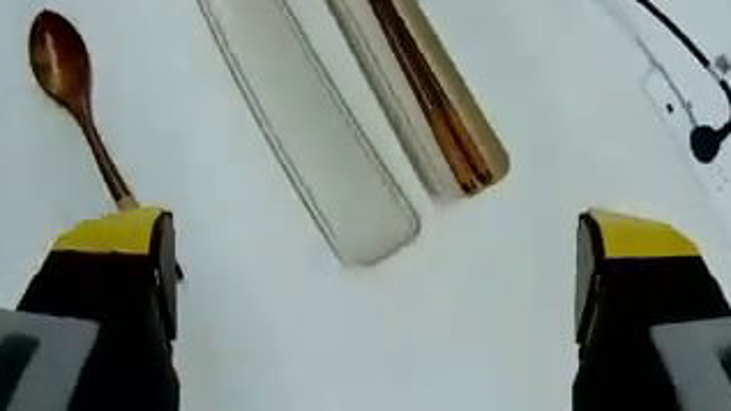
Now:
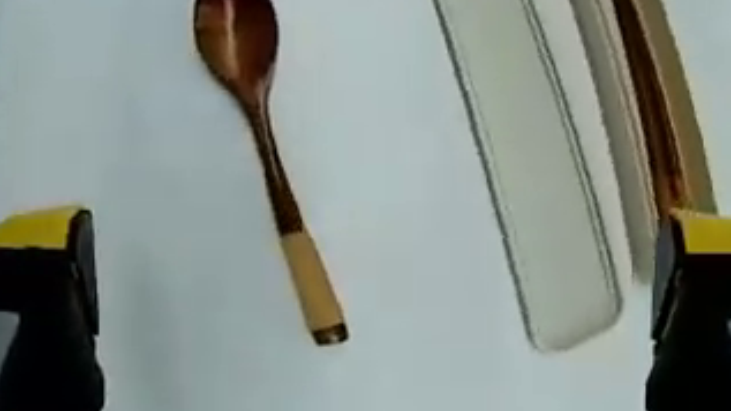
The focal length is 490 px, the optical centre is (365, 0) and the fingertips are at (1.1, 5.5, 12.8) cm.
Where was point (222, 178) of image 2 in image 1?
[69, 172]
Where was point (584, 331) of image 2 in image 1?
[388, 249]
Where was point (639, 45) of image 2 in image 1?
[389, 9]
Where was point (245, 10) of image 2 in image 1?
[63, 45]
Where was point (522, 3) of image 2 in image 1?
out of view
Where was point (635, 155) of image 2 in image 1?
[402, 102]
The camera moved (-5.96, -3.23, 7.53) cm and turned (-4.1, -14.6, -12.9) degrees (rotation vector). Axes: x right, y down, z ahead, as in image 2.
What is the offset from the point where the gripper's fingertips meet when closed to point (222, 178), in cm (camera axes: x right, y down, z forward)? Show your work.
Match in image 1: (69, 172)
Lens distortion: large, but it mostly cancels out here
Without the rotation = (69, 172) rotated by (4.1, 14.6, 12.9) degrees = (200, 69)
Parallax in y = 69 − 178 = -109 px
Pixels from centre = 69 − 0 = 69 px
Depth = (focal length × move down − pixels from centre × move ahead) / parallax = (490 × (-3.23) − 69 × 7.53) / (-109) = (-1582.7 − 519.57) / (-109) = -2102.27 / (-109) = 19.3 cm
Right of the camera ≈ -6.1 cm
Down from the camera ≈ 7.6 cm
From the fingertips = (right, down, depth) − fingertips = (-6.1, 7.6, 19.3) − (1.1, 5.5, 12.8) = (-7.2, 2.1, 6.5) cm
If I closed now, would that point be between the fingertips? no
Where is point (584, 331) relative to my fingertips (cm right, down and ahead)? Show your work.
Match in image 1: (388, 249)
Lens distortion: too large to triangulate
Depth ≈ 18.7 cm
Right of the camera ≈ 11.1 cm
Down from the camera ≈ 16.7 cm
From the fingertips = (right, down, depth) − fingertips = (11.1, 16.7, 18.7) − (1.1, 5.5, 12.8) = (10.0, 11.2, 5.9) cm
If I closed now, would that point be between the fingertips? no
